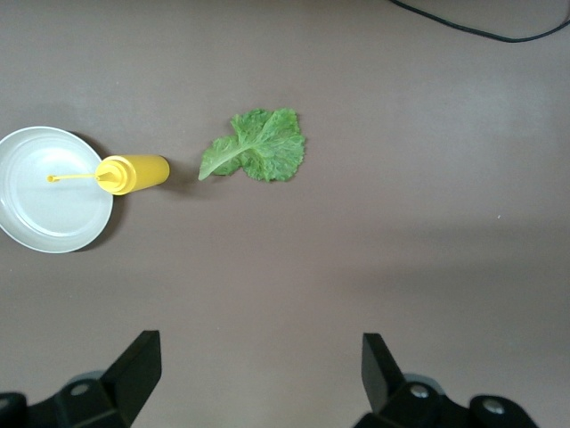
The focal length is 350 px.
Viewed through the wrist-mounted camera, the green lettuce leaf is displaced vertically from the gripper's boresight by 4.8 inches up.
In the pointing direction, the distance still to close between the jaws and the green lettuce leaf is 14.9 inches.
